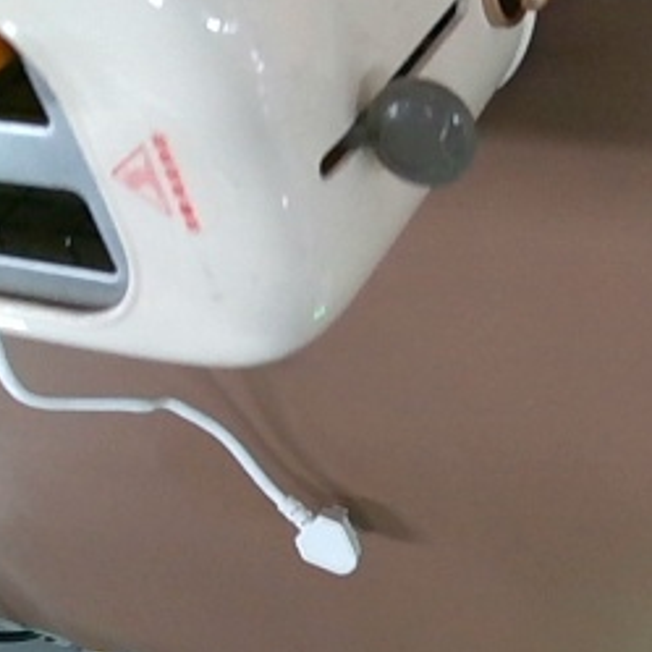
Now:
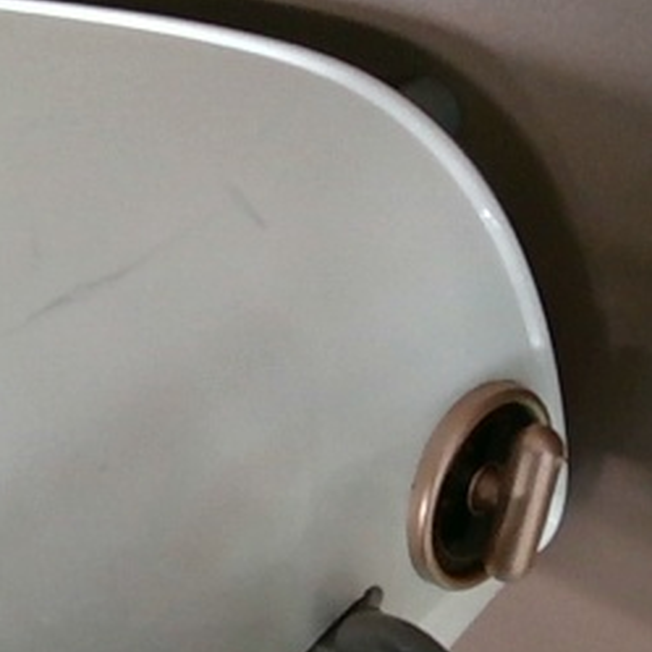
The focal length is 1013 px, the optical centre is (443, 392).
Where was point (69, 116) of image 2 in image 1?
out of view
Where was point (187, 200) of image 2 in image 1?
out of view
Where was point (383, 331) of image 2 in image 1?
out of view
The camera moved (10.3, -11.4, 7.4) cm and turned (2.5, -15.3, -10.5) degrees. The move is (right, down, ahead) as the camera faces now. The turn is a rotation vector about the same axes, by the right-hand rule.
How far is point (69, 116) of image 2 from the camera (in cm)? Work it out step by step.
Match in image 1: out of view, so can't triangulate
Depth ≈ 17.9 cm
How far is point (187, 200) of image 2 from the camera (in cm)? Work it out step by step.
Match in image 1: out of view, so can't triangulate
Depth ≈ 15.9 cm
